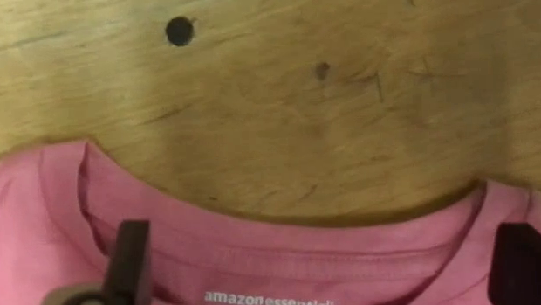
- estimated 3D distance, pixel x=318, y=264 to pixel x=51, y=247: 9.1 centimeters
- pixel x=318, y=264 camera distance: 22.4 centimeters
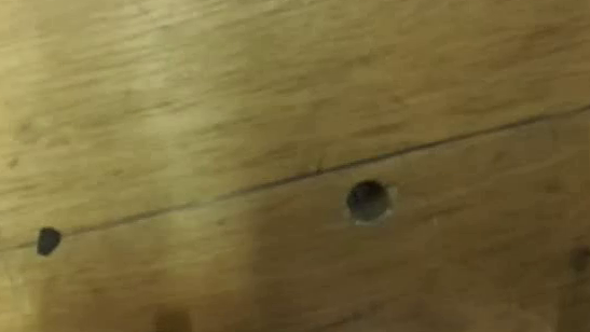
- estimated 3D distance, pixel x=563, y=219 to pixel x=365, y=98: 5.1 centimeters
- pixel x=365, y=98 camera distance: 16.7 centimeters
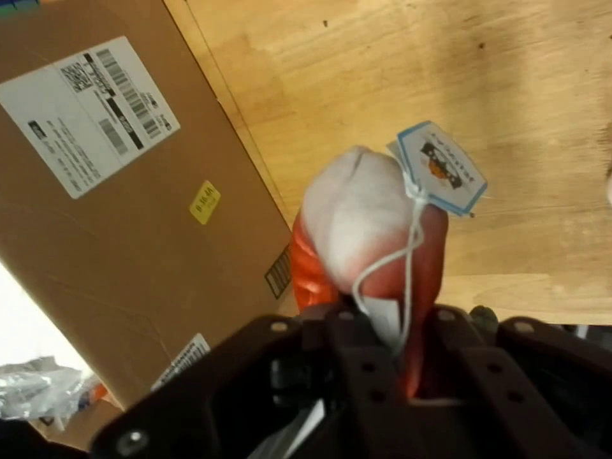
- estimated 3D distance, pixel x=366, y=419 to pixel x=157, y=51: 49.7 centimeters
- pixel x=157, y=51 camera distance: 49.3 centimeters
